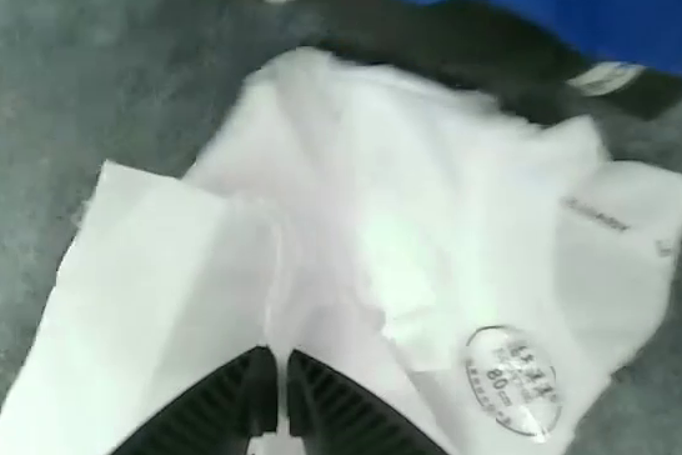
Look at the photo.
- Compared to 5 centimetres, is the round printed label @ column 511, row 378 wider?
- no
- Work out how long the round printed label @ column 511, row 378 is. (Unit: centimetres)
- Roughly 3.4 centimetres.
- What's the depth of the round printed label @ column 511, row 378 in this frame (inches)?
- 6.0 inches from the camera.
